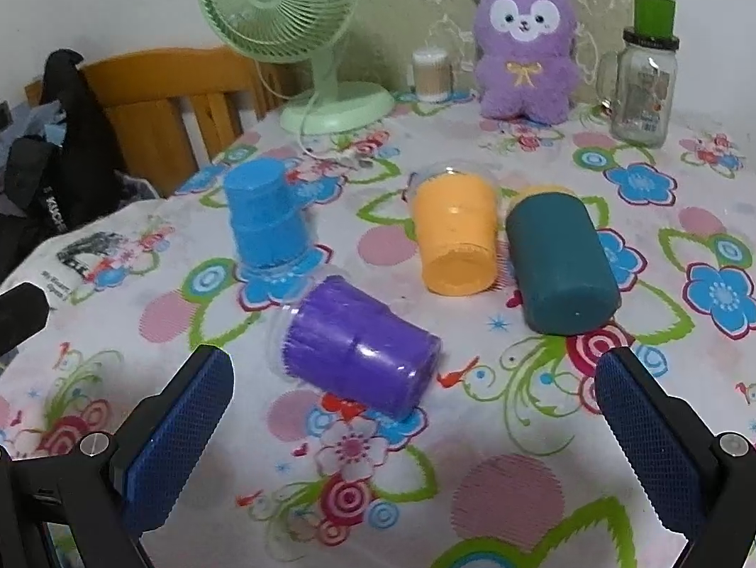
From this photo, how wide is the orange cup at <457, 238>?
6.3 cm
how long is the orange cup at <457, 238> actually, not in the image
9.7 cm
How far from the camera would you say the blue cup at <267, 216> is?
33.4 cm
I'd like to know which is nearer the camera: the purple cup at <364, 350> or the orange cup at <457, 238>.
the purple cup
How far does the dark teal cup at <558, 264> lie from the point of view of this shot?
26.8 cm
